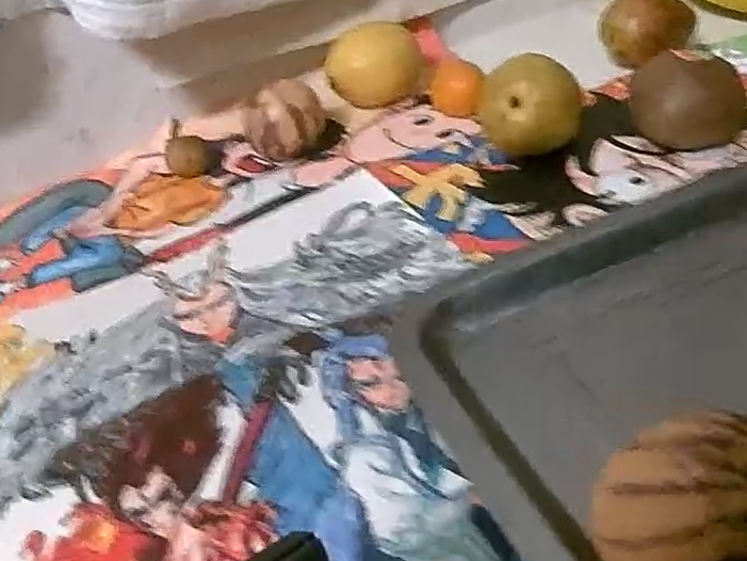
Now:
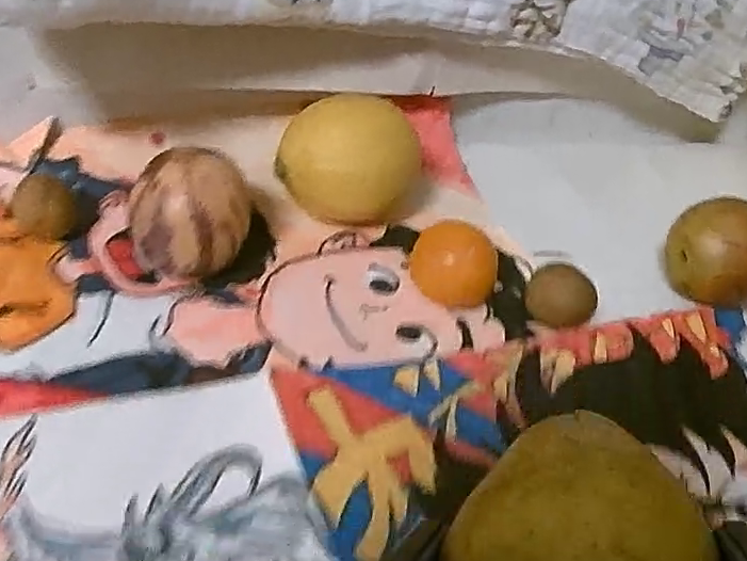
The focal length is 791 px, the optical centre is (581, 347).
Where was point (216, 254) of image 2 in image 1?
[309, 133]
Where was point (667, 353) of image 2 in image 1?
[622, 96]
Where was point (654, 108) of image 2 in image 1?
out of view
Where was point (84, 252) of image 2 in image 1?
[223, 171]
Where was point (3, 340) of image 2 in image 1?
[189, 222]
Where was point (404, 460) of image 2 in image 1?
[457, 178]
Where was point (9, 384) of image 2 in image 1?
[201, 234]
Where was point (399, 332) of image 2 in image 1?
[437, 135]
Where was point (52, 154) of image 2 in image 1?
[180, 134]
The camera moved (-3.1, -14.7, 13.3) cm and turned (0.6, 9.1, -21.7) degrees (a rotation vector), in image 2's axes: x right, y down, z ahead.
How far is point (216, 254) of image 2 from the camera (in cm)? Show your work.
Match in image 1: (309, 133)
Lens distortion: too large to triangulate
Depth: about 26.7 cm
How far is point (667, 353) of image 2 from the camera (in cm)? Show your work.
Match in image 1: (622, 96)
Lens distortion: too large to triangulate
Depth: about 33.7 cm
